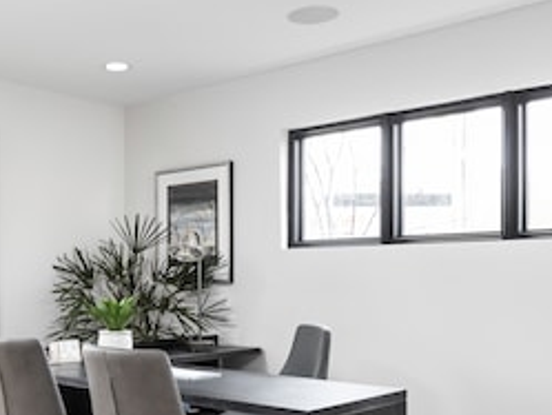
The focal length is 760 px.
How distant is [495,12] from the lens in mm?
4124

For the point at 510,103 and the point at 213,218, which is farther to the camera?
the point at 213,218

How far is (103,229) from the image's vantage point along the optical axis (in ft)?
18.0

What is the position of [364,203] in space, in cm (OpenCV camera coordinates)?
(49, -2, 463)

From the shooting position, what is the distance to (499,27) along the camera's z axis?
4136mm

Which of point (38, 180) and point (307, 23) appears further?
point (38, 180)

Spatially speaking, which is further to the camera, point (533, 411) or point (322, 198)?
point (322, 198)

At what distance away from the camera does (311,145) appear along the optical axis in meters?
4.89

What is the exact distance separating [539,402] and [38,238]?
316cm

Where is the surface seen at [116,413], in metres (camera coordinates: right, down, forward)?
(-0.55, 0.71, 2.53)

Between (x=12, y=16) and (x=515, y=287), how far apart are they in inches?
111

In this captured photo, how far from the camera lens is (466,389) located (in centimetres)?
406

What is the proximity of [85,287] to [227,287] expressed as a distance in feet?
3.25

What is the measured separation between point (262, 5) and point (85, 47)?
1.11m

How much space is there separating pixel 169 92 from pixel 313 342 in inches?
90.4

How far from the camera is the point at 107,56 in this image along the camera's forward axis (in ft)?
14.7

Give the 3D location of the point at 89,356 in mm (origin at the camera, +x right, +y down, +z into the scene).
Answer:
(-647, 515, 2558)

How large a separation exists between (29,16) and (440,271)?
2.48 meters

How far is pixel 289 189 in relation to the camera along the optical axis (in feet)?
16.1

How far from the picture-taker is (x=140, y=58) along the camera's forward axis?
15.0 ft

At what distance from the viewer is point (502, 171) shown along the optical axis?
4154 millimetres
